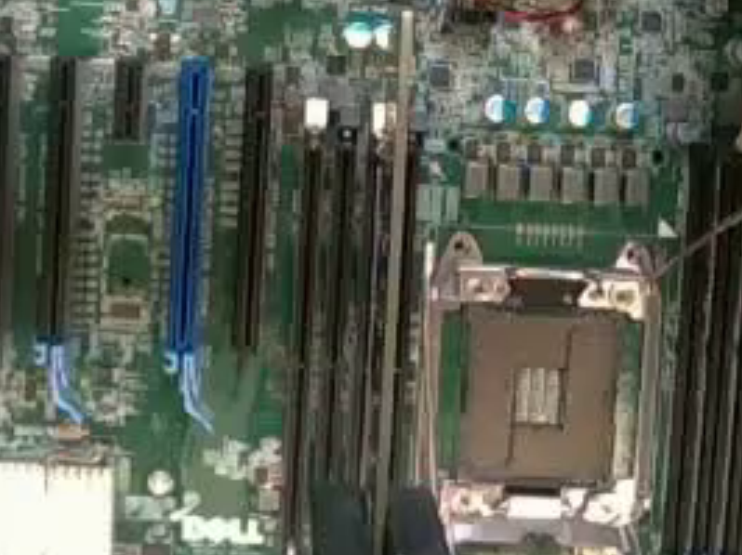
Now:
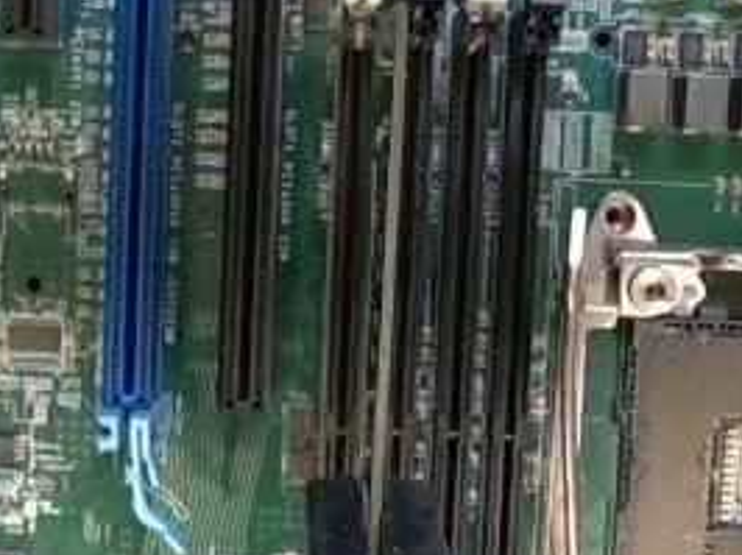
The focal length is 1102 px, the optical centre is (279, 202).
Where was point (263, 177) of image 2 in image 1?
[259, 221]
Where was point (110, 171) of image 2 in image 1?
[171, 216]
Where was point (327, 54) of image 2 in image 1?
[297, 152]
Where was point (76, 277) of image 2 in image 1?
[151, 276]
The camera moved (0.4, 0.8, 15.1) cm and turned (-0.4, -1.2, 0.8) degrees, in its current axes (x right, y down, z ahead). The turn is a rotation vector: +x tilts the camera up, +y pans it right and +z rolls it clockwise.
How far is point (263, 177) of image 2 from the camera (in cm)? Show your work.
Same point in image 1: (259, 221)
Lens distortion: small
Corrected for the turn = (259, 221) rotated by (0.4, 1.2, -0.8) degrees = (282, 213)
Shift in y = 213 - 177 = 36 px
Pixels from centre = 213 - 202 = 11 px
Depth = (focal length * move down - pixels from centre * move ahead) / shift = (1102 * 0.8 - 11 * 15.1) / 36 = (881.6 - 166.1) / 36 = 715.5 / 36 = 19.9 cm
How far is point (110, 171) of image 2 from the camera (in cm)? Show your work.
Same point in image 1: (171, 216)
Lens distortion: small
Corrected for the turn = (171, 216) rotated by (0.4, 1.2, -0.8) degrees = (194, 210)
Shift in x = 194 - 110 = 84 px
Pixels from centre = 194 - 279 = -85 px
Depth = (focal length * move right - pixels from centre * move ahead) / shift = (1102 * 0.4 - (-85) * 15.1) / 84 = (440.8 - (-1283.5)) / 84 = 1724.3 / 84 = 20.5 cm
